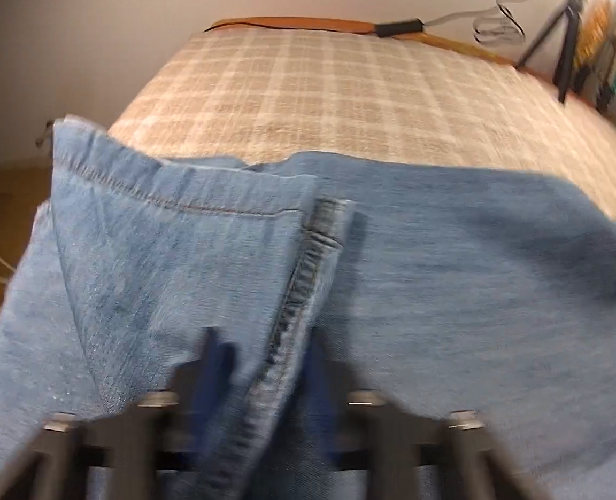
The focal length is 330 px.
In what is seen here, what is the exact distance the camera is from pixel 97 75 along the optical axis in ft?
1.494

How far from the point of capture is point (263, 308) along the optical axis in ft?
0.419

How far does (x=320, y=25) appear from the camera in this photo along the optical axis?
14.52 inches

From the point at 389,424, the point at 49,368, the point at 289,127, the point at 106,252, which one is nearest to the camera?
the point at 389,424

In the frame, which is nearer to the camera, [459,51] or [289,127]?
[289,127]

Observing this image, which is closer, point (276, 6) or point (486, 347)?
point (486, 347)

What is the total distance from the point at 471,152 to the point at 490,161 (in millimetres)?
16

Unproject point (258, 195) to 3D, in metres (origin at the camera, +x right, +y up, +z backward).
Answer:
(-0.024, 0.027, -0.158)

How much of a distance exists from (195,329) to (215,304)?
0.013 metres

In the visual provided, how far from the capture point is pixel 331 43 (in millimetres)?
321

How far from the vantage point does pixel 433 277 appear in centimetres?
14.6

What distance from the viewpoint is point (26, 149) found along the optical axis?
1.899ft

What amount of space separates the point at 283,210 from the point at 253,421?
94 millimetres

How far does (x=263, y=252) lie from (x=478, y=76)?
0.352m

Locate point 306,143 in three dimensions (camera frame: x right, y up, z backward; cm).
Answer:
(0.0, 6.8, -20.3)

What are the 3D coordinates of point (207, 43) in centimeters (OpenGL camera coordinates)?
(-11.1, 25.0, -32.2)

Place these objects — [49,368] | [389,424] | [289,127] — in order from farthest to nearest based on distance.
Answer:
1. [289,127]
2. [49,368]
3. [389,424]

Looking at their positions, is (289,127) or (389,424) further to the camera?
(289,127)

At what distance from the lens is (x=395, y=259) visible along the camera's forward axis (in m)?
0.150

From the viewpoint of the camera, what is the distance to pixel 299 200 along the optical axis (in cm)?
15.7

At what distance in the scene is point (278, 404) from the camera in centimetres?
10.8

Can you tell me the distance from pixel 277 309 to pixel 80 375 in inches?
3.52

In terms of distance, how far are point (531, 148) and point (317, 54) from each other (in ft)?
0.751
